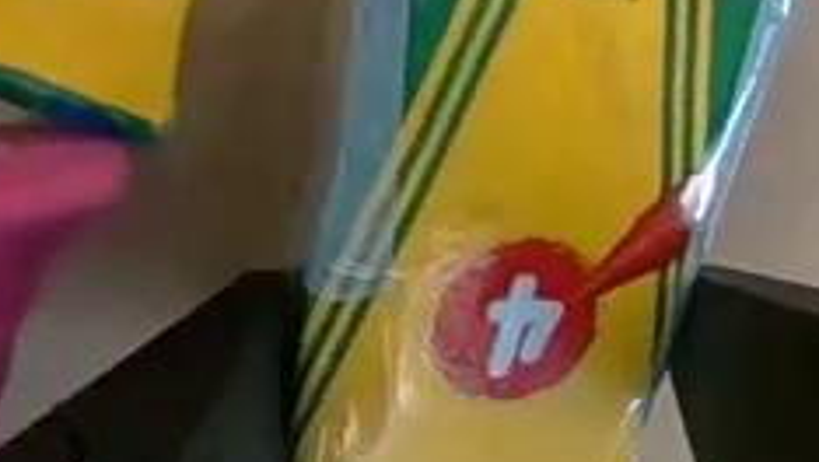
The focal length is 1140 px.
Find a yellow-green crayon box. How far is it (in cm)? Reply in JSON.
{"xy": [516, 204], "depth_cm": 9.0}
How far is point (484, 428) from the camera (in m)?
0.10
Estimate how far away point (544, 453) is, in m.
0.10
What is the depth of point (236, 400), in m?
0.08
